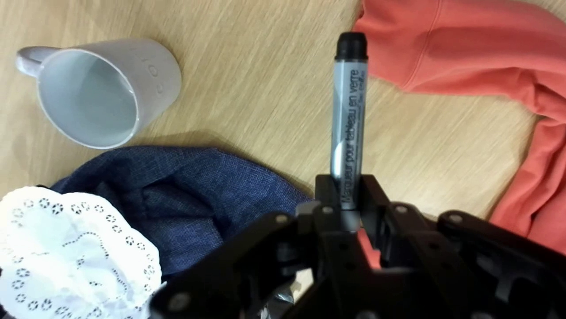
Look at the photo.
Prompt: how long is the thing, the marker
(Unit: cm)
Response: around 8.4 centimetres

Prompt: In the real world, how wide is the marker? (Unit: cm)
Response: I'd put it at 1.5 centimetres.

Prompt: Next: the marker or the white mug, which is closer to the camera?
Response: The marker is closest.

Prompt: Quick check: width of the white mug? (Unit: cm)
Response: Around 9.2 centimetres, I'd say.

